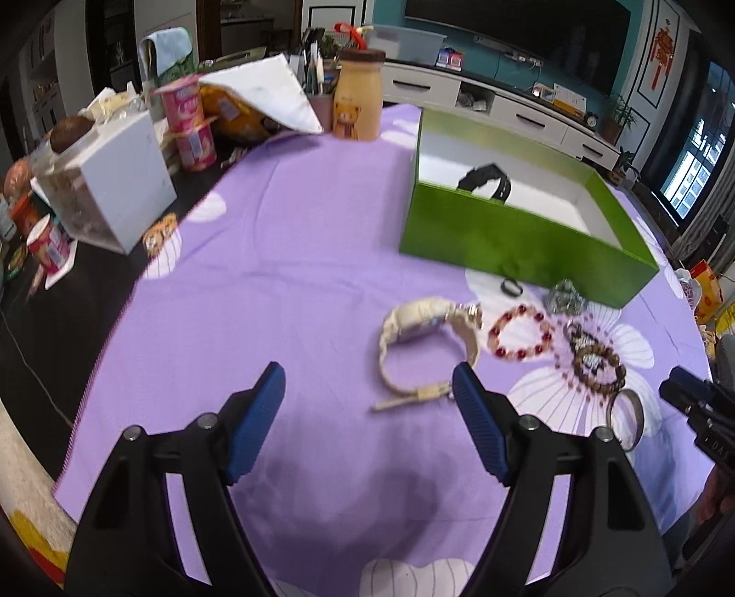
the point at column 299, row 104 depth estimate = 324 mm
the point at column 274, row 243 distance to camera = 234 mm
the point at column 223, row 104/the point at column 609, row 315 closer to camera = The point at column 609, row 315
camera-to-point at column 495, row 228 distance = 195 mm
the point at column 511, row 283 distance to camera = 232 mm
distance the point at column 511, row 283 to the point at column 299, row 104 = 353 mm
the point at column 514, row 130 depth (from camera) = 1518 mm
